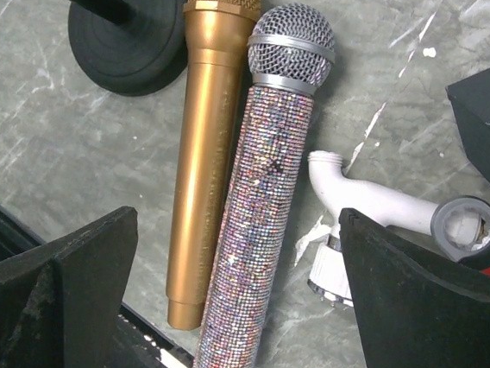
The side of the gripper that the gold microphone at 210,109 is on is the left.
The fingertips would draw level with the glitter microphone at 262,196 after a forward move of 4 cm.
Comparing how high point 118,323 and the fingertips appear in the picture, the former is lower.
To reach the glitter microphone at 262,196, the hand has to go right.
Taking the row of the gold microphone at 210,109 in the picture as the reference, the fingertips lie below it.
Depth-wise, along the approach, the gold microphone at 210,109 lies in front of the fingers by 9 cm.
